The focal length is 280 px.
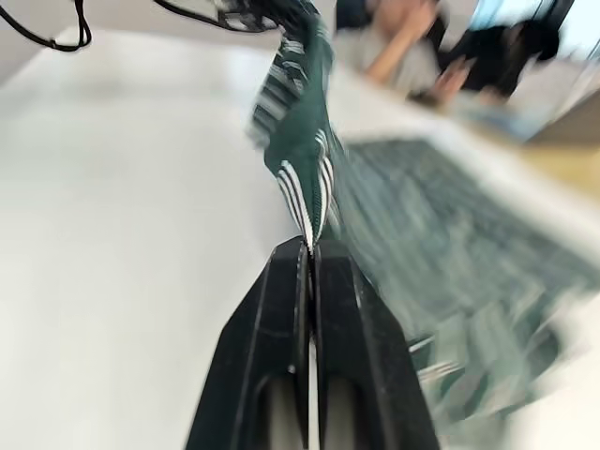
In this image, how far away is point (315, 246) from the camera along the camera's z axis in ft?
0.27

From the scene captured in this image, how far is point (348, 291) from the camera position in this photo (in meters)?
0.07

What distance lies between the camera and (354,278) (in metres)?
0.07

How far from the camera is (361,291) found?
0.07 metres

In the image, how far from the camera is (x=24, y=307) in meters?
0.17

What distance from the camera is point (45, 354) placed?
0.513ft

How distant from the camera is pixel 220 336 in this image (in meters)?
0.06

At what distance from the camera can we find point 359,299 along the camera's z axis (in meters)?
0.06
